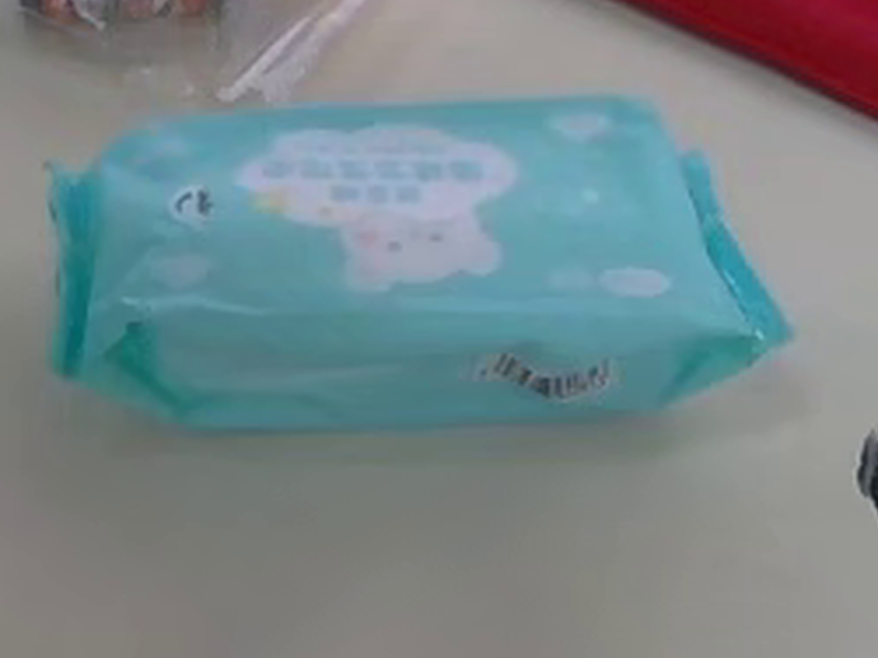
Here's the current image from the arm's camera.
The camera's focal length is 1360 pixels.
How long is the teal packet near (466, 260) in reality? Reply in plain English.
The real-world length of the teal packet near (466, 260) comes to approximately 3.9 inches.
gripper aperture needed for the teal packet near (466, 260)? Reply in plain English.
The physical width of the teal packet near (466, 260) comes out to 2.0 inches.
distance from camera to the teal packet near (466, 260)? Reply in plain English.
The depth at the teal packet near (466, 260) is 7.5 inches.
